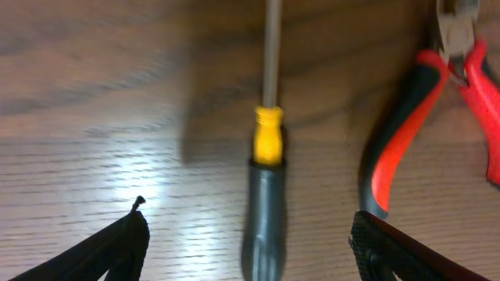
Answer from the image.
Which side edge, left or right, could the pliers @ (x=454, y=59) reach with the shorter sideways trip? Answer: Right.
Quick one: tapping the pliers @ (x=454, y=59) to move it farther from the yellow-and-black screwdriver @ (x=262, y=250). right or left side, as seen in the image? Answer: Left.
